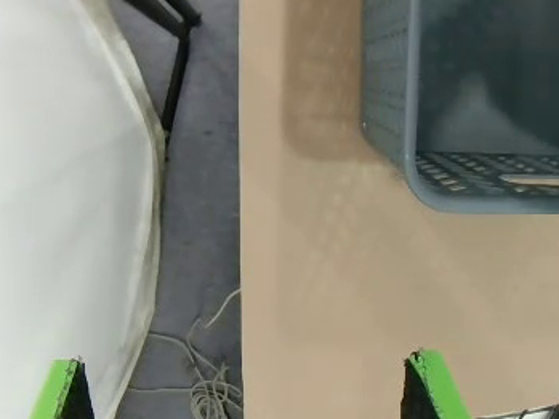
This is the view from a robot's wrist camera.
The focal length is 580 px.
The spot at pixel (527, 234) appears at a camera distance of 39.1 centimetres.
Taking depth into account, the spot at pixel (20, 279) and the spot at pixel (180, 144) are 70.9 centimetres apart.
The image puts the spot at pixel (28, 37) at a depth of 61.7 centimetres.
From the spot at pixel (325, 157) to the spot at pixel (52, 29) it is 51.3 centimetres.
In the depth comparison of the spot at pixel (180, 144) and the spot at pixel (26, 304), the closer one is the spot at pixel (26, 304).
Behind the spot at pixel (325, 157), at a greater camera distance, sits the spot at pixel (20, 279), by 20.4 centimetres.
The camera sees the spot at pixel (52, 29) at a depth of 70.2 centimetres.
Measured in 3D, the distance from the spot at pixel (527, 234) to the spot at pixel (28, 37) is 56.8 centimetres.
